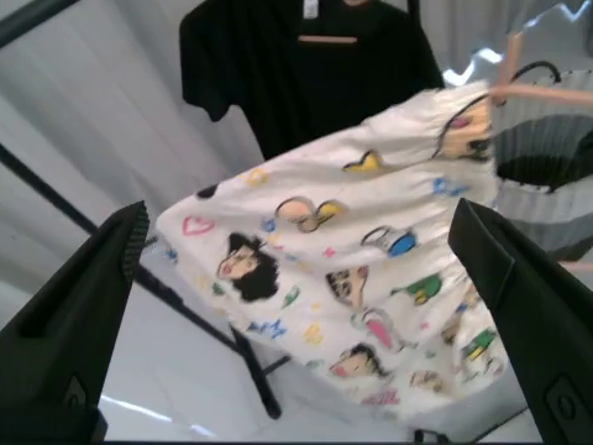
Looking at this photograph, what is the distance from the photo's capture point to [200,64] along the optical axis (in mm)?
700

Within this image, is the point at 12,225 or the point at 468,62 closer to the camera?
the point at 12,225

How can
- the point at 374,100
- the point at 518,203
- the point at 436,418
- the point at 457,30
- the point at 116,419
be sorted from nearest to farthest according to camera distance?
the point at 374,100
the point at 518,203
the point at 436,418
the point at 116,419
the point at 457,30

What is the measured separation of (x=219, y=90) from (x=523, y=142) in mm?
916

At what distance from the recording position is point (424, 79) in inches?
23.65

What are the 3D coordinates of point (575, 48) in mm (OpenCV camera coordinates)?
(1116, -699, 1678)

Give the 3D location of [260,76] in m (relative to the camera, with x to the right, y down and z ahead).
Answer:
(-0.063, -0.251, 0.683)

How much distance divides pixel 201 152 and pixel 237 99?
0.844m

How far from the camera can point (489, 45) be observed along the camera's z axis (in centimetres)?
173.0

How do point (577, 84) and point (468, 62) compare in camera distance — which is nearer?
point (577, 84)

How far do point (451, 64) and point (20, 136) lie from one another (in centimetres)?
163.7

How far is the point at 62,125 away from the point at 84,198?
0.287 m

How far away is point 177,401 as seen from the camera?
51.19 inches

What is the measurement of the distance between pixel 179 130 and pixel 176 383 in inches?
35.58

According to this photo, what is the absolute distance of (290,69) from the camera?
0.639 meters

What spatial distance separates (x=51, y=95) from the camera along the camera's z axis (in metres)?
1.154

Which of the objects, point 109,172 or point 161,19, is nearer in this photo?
point 161,19

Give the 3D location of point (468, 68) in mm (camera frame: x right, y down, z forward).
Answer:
(726, -651, 1740)

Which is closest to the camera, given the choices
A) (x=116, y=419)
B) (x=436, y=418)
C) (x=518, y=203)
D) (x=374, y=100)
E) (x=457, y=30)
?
(x=374, y=100)

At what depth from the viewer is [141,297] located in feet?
5.166

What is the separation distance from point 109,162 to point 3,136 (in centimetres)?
34.6

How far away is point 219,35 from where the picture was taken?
638 mm

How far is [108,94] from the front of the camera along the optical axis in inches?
49.45
